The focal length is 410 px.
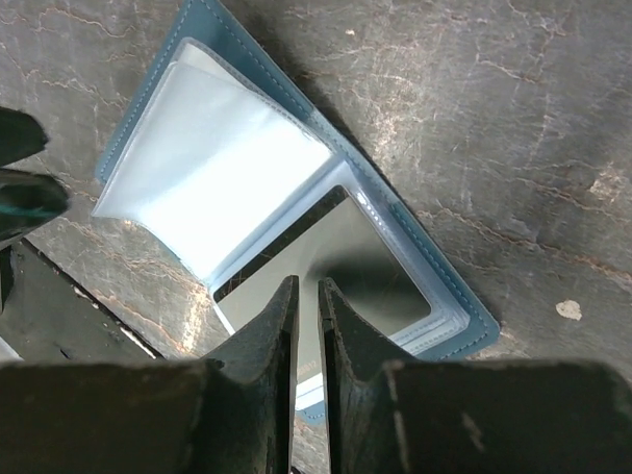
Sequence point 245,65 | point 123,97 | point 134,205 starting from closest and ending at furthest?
point 245,65 < point 134,205 < point 123,97

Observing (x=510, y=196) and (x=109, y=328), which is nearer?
(x=510, y=196)

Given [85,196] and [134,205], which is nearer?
[134,205]

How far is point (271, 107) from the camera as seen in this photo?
0.441 feet

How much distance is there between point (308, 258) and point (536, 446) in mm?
125

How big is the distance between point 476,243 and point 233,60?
0.337ft

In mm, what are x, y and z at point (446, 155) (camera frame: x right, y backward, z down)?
(42, -131, -26)

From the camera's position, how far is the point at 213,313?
0.21 meters

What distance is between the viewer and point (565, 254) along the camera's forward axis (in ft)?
0.40

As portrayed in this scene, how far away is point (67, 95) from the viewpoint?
0.22 meters

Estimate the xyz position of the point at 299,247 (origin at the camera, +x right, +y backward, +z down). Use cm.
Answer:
(-0.6, -15.4, 0.4)

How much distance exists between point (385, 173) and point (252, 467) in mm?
107

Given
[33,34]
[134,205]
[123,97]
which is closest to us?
[134,205]

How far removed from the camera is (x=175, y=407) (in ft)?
0.10

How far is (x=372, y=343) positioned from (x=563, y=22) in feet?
0.32

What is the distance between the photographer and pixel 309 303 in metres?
0.16

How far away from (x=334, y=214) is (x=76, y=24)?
0.17m

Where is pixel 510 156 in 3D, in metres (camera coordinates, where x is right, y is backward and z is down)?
(0.058, -0.122, -0.024)

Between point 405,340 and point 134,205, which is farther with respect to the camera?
point 134,205

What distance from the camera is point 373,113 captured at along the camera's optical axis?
13.9 centimetres

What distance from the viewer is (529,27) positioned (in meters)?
0.11

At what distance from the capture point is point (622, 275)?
0.383 ft

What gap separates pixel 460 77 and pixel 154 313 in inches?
7.81
